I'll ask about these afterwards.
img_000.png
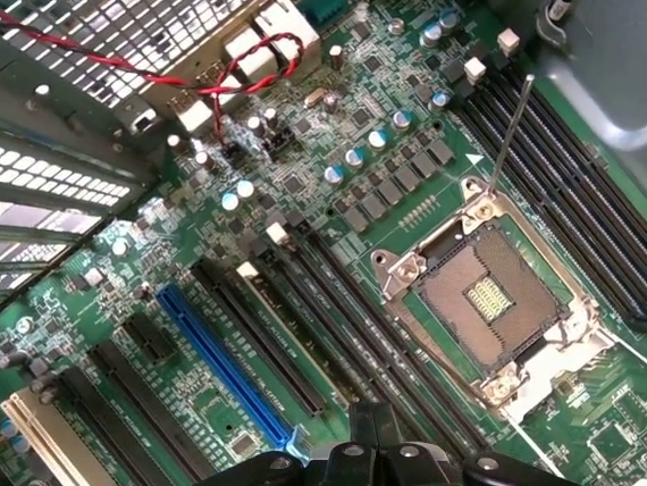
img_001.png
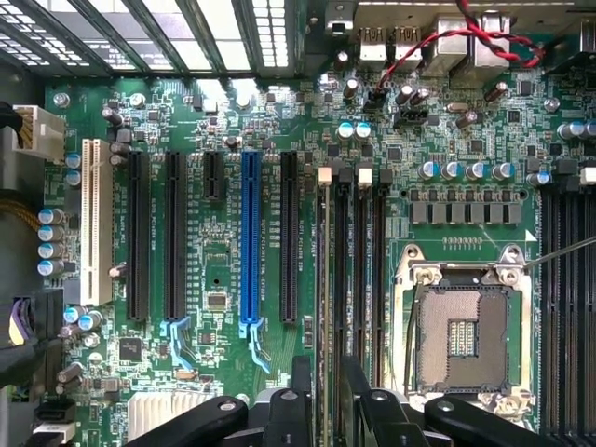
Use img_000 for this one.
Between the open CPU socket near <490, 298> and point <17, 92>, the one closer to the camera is point <17, 92>.
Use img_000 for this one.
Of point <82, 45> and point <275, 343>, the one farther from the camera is point <275, 343>.
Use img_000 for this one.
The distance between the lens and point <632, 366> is 209 mm.
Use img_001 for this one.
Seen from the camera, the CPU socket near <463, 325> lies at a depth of 200 mm.
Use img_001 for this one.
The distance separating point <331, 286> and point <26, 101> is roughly 192 mm.
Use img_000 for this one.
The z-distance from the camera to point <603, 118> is 207 mm.
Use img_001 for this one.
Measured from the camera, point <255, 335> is 189 mm away.
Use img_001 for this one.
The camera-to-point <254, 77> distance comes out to 203 mm.
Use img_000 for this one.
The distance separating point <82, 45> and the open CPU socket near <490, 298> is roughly 193 mm.
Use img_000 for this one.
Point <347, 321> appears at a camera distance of 209 mm.
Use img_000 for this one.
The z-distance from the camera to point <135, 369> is 215 mm.
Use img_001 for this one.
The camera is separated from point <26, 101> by 194 mm.
